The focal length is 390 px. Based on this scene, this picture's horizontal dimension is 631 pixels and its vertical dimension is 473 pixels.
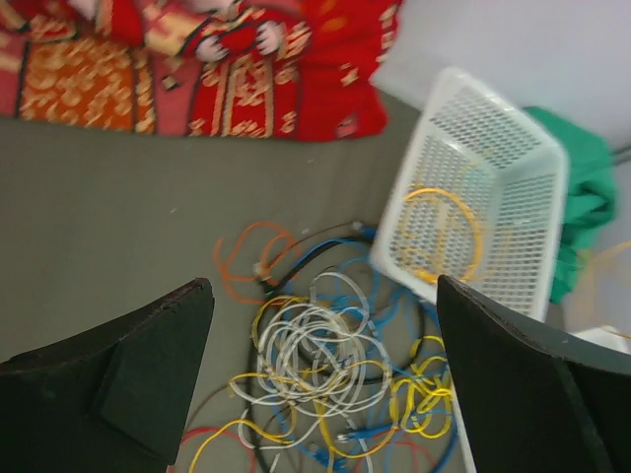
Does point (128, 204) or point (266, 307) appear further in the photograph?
point (266, 307)

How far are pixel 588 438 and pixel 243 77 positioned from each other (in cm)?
44.0

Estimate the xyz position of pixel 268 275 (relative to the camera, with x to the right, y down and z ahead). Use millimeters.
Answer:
(-64, 47, 476)

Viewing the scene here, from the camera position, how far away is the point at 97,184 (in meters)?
0.41

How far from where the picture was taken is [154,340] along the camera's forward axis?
100 mm

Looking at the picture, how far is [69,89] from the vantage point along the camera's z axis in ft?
1.28

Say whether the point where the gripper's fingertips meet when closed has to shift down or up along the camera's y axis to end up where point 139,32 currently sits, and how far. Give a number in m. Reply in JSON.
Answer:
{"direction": "up", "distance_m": 0.201}

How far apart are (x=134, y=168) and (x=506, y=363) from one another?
1.444ft

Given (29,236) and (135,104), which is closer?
(29,236)

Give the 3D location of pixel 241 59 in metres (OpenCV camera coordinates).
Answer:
(-0.078, -0.175, 0.376)

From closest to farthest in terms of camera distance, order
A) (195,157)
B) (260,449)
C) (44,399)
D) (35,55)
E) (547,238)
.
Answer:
(44,399), (35,55), (260,449), (195,157), (547,238)

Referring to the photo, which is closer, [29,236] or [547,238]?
[29,236]

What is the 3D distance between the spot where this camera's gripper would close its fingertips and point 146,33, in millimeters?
316

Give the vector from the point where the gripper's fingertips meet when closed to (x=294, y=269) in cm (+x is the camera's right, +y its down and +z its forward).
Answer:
(-3.5, 2.2, 34.4)

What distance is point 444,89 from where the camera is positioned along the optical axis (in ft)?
1.92

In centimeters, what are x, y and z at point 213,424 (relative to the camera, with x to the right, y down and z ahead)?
(-11.4, 19.8, 40.5)

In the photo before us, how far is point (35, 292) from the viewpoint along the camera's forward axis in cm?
36.0

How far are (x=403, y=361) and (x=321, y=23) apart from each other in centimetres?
43.7

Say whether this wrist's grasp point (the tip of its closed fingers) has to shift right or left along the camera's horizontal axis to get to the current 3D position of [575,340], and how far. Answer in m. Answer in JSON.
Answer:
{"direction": "right", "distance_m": 0.056}

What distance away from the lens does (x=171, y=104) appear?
43.0cm

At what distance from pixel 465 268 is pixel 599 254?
379 mm

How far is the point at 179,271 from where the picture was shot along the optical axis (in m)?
0.43

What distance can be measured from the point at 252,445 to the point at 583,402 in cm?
42.2

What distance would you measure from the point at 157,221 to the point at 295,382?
243mm

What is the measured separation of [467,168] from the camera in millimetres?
671

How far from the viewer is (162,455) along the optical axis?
4.10 inches

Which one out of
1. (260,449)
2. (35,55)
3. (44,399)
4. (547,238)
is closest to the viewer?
(44,399)
